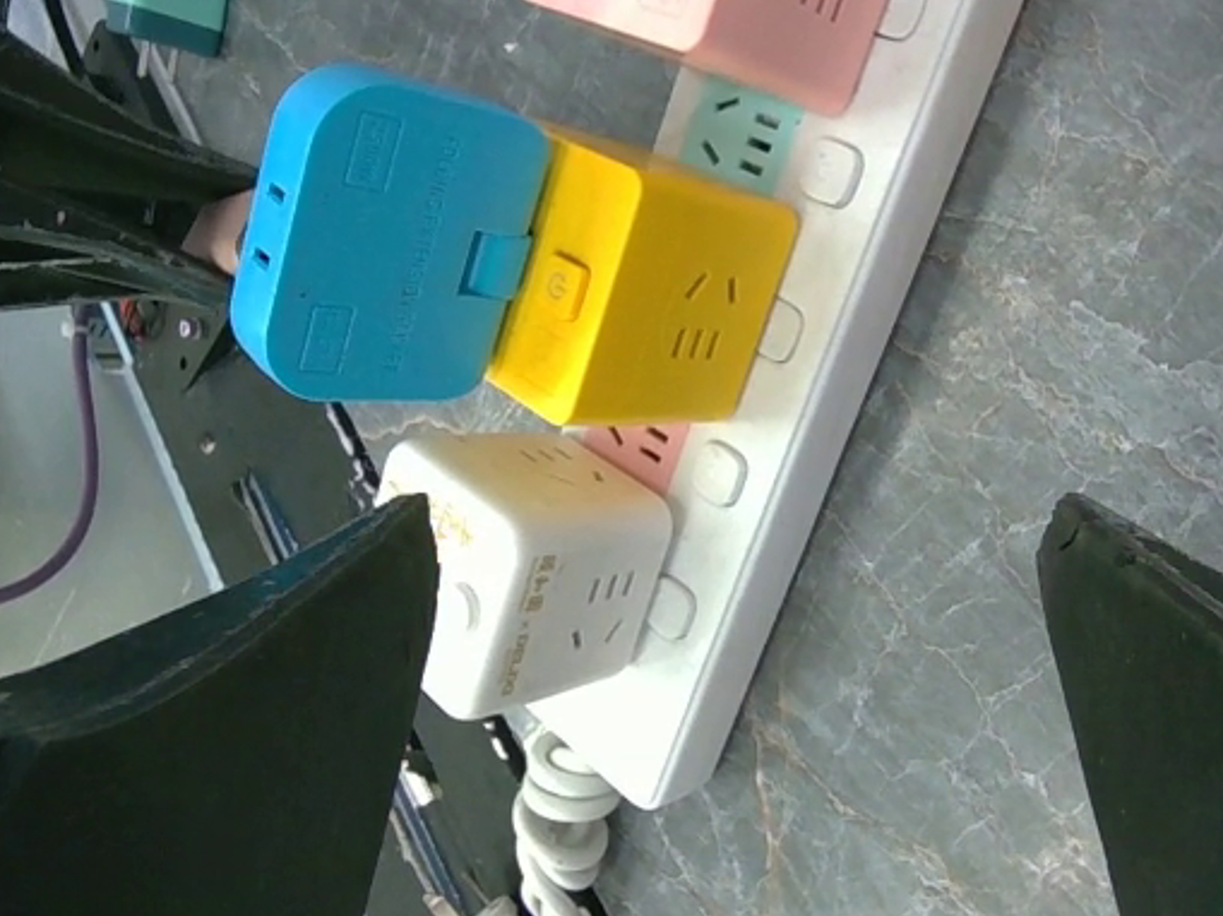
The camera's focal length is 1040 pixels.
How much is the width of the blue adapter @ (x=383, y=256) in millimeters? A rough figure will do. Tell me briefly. Looks like 55 mm.
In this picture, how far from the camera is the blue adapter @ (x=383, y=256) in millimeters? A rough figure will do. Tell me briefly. I'd say 204 mm.
